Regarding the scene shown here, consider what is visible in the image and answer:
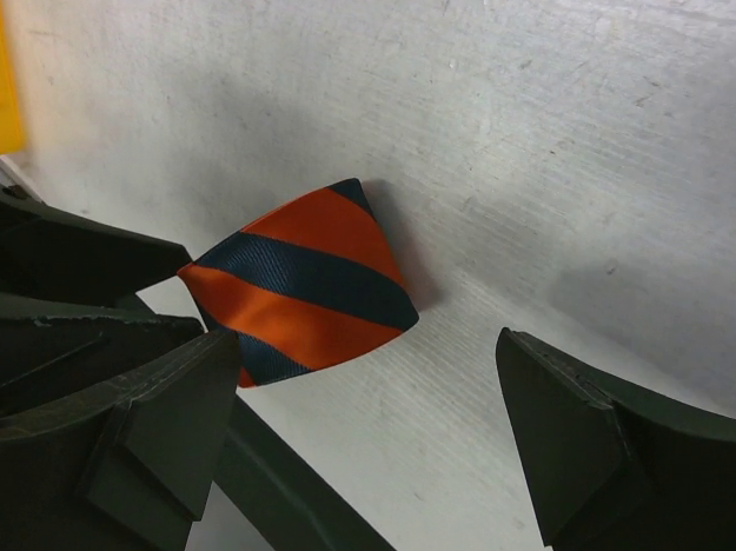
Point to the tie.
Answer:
[306, 287]

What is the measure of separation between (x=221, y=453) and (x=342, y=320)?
28.2cm

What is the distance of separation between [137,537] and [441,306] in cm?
14.1

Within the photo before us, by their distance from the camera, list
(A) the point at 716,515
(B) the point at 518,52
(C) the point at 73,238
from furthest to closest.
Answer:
(C) the point at 73,238
(B) the point at 518,52
(A) the point at 716,515

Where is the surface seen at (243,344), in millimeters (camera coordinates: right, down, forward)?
(-48, 27, 180)

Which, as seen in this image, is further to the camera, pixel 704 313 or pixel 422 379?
pixel 422 379

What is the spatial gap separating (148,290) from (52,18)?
0.21 metres

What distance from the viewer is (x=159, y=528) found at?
0.09 m

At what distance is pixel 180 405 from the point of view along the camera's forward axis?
0.339 ft

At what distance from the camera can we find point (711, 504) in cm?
5.6

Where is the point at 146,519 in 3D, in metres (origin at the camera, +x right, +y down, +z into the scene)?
(-0.042, 0.047, 0.088)

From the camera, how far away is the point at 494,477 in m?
0.21

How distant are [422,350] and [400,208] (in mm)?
66

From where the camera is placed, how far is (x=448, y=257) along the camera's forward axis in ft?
0.62

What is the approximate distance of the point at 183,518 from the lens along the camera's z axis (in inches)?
4.13

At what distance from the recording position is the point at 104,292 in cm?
22.6

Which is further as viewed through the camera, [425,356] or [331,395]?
[331,395]

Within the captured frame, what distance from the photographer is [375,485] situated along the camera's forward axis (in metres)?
0.27
